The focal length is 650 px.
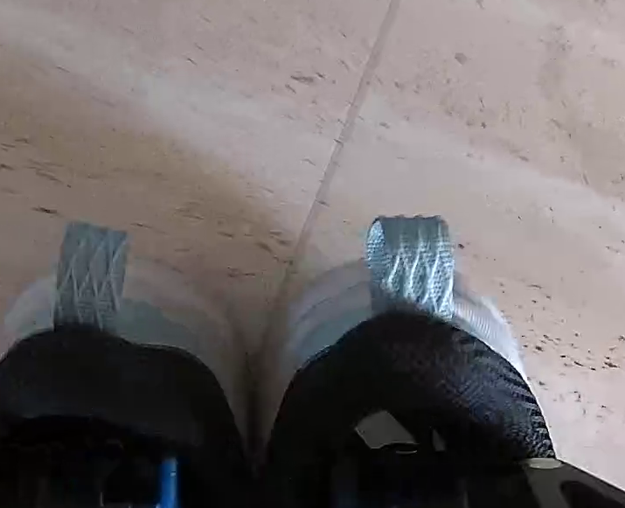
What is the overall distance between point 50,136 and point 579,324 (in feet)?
0.707

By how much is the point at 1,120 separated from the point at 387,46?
6.23 inches

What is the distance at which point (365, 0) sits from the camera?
0.821 ft

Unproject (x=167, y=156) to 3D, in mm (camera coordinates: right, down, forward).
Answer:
(-54, -37, 236)

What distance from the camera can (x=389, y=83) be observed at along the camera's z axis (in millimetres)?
244

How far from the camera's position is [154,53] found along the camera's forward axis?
0.801ft

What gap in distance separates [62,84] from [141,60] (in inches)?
1.32

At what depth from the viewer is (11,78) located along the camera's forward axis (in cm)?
24.2

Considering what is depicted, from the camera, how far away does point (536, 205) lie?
23.7 centimetres

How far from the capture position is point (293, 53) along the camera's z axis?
245 millimetres

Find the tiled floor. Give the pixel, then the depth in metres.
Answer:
(552,107), 0.245 metres

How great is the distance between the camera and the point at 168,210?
23.2 cm

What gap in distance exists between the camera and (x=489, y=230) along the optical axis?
0.233 meters

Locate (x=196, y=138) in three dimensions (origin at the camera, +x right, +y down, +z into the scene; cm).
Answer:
(-4.3, -4.3, 23.7)
